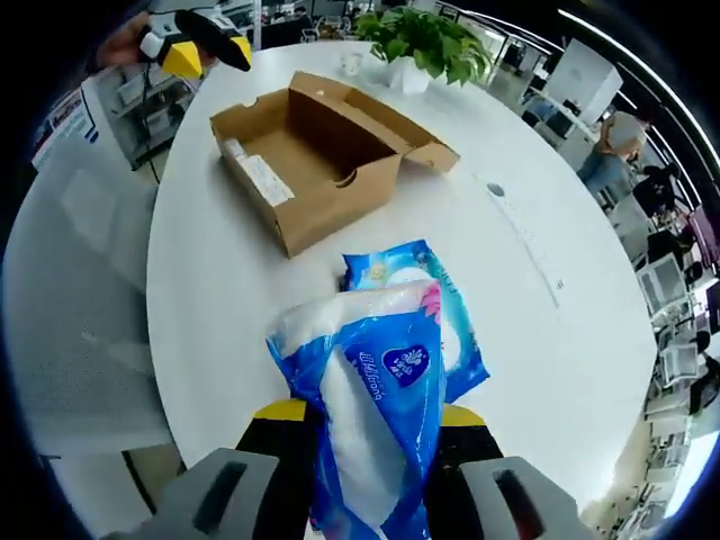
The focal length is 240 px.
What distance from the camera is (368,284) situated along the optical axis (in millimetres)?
228

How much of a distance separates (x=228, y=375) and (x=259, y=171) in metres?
0.232

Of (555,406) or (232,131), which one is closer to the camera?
(555,406)

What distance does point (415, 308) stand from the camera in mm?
101

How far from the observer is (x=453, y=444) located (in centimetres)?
6.5

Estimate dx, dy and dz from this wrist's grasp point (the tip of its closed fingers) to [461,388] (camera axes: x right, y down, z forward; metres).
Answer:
(0.076, 0.038, 0.072)

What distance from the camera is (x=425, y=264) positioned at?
9.94 inches

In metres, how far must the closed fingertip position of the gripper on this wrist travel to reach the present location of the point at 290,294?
0.166

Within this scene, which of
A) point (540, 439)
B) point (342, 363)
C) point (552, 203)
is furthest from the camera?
point (552, 203)

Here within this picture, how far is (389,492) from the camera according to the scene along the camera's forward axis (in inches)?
2.47

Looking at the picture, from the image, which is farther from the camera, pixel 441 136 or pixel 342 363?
pixel 441 136

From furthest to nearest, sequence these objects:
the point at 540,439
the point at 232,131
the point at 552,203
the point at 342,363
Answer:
1. the point at 552,203
2. the point at 232,131
3. the point at 540,439
4. the point at 342,363

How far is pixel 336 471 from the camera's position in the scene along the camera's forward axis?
0.224 feet

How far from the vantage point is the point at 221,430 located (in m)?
0.183

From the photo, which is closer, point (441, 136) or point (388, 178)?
point (388, 178)

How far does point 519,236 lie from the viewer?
342mm

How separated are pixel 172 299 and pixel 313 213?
0.212 m

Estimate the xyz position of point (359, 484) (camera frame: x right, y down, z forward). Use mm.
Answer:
(-4, 71, 66)

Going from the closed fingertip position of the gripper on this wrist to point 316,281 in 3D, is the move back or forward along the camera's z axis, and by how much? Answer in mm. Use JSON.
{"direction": "forward", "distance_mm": 134}

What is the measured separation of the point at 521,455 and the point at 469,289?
0.242 metres

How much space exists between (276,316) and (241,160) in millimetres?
248

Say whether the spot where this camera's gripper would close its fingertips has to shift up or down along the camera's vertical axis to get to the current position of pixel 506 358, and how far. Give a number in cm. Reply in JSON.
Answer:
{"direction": "down", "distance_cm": 3.1}

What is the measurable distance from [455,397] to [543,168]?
68.5cm

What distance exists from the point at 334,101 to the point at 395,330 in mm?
517

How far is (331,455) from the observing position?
0.072 m

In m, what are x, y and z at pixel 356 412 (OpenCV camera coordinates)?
(-0.005, 0.046, 0.081)

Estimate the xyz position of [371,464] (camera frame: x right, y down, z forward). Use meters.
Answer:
(0.001, 0.062, 0.069)
